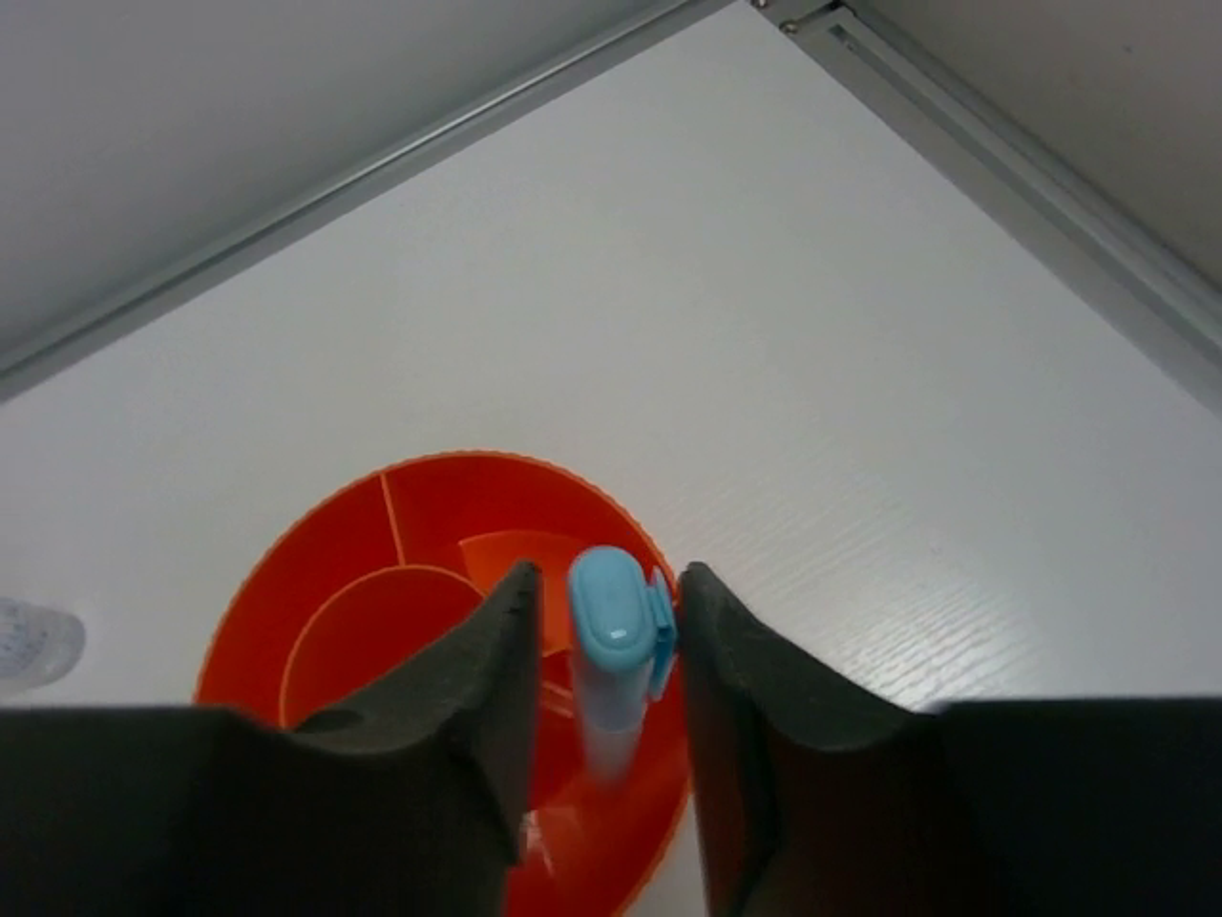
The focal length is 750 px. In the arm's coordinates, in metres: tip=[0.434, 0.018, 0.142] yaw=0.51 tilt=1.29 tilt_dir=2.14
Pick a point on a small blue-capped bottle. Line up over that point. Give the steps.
Small blue-capped bottle: at (621, 612)
Spot straight below the gripper: (610, 582)
Error right in the image ≈ 0.006 m
Error up in the image ≈ -0.010 m
Image right, in the arm's axes = (cos(yaw), sin(yaw)) = (cos(0.51), sin(0.51)) = (0.873, 0.488)
Image up, in the arm's axes = (-sin(yaw), cos(yaw)) = (-0.488, 0.873)
Move = error right × image right + error up × image up = 0.006 × (0.873, 0.488) + (-0.010) × (-0.488, 0.873) = (0.010, -0.006) m
New position = tip + move = (0.434, 0.018) + (0.010, -0.006) = (0.444, 0.012) m
Distance to move = √(0.010² + (-0.006)²) = 0.012 m
Lined up to begin with (within 0.02 m)? 0.012 < 0.02, so yes
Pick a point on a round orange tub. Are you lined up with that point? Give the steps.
Round orange tub: at (422, 535)
Spot straight below the gripper: (610, 582)
Error right in the image ≈ -0.080 m
Error up in the image ≈ 0.045 m
Image right, in the arm's axes = (cos(yaw), sin(yaw)) = (cos(0.51), sin(0.51)) = (0.873, 0.488)
Image up, in the arm's axes = (-sin(yaw), cos(yaw)) = (-0.488, 0.873)
Move = error right × image right + error up × image up = -0.080 × (0.873, 0.488) + 0.045 × (-0.488, 0.873) = (-0.092, 0.000) m
New position = tip + move = (0.434, 0.018) + (-0.092, 0.000) = (0.342, 0.018) m
Distance to move = √((-0.092)² + 0.000²) = 0.092 m
Lined up (within 0.02 m)? 0.092 ≥ 0.02, so no
